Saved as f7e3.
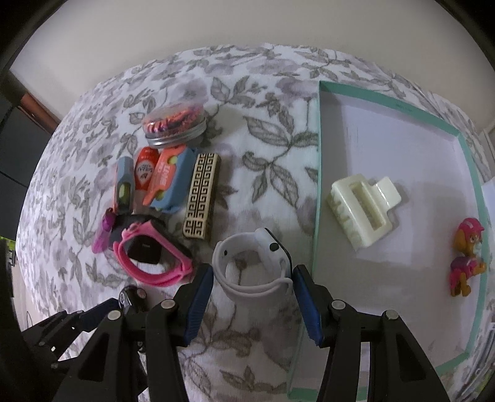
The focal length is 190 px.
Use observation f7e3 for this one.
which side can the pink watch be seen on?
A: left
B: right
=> A
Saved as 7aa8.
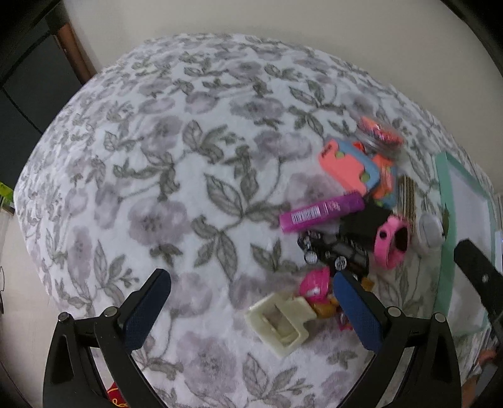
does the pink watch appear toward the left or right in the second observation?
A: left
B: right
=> B
